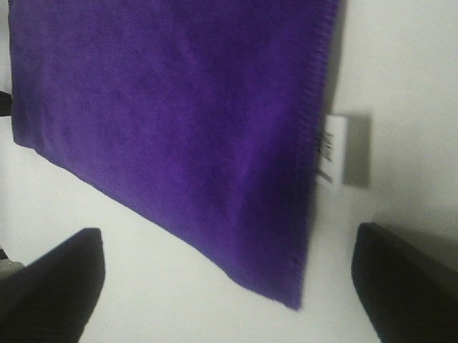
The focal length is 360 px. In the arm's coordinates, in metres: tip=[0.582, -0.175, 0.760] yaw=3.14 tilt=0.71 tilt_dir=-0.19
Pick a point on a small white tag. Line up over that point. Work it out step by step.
Small white tag: pixel (331, 144)
Going straight down, the gripper lands at: (261, 233)
Gap right in the picture ≈ 0.024 m
Gap up in the picture ≈ 0.037 m
Picture right, in the arm's axes = (cos(yaw), sin(yaw)) = (cos(3.14), sin(3.14)) = (-1.000, 0.002)
Picture up, in the arm's axes = (-sin(yaw), cos(yaw)) = (-0.002, -1.000)
Move = gap right · picture right + gap up · picture up = 0.024 · (-1.000, 0.002) + 0.037 · (-0.002, -1.000) = (-0.024, -0.037) m
New position = tip + move = (0.582, -0.175) + (-0.024, -0.037) = (0.558, -0.212) m
Length of the move = √((-0.024)² + (-0.037)²) = 0.044 m
Lined up before the move (within 0.02 m)? 0.044 ≥ 0.02, so no
